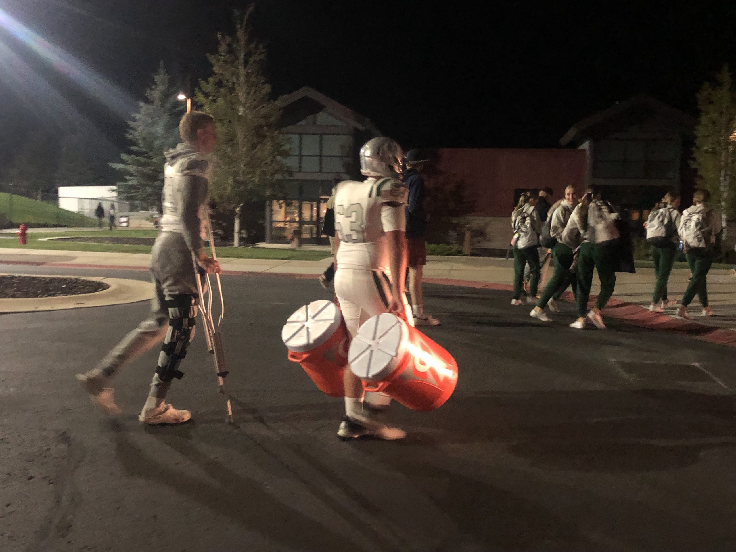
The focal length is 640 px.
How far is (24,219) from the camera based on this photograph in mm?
36500

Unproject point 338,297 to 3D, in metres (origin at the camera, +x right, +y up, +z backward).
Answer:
(-0.19, -0.13, -4.05)

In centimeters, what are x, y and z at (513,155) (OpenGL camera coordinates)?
(713, 587, -3136)

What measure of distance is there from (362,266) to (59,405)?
8.24 ft

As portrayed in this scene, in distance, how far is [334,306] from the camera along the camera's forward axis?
4.04 metres

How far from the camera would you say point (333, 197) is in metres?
4.12

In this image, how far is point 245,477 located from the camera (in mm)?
3473

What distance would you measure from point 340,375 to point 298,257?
531 inches

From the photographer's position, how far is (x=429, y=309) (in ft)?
30.7

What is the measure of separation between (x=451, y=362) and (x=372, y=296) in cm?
63

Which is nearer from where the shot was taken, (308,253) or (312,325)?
(312,325)

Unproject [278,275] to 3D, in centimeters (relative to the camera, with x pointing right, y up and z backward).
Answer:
(-185, 0, -1319)

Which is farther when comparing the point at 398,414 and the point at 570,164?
the point at 570,164

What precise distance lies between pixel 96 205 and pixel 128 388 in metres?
47.1

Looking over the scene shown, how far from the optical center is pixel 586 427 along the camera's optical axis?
4387 millimetres

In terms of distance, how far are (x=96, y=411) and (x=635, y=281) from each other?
439 inches

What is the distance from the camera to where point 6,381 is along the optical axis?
5.17 meters

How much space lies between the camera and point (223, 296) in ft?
33.5

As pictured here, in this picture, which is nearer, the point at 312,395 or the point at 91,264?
the point at 312,395

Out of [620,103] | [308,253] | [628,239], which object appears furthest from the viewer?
[620,103]

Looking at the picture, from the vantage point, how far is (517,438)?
13.6 ft

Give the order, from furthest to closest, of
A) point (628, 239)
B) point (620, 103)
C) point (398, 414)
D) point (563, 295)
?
point (620, 103) > point (563, 295) > point (628, 239) > point (398, 414)

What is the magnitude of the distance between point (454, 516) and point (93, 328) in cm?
552
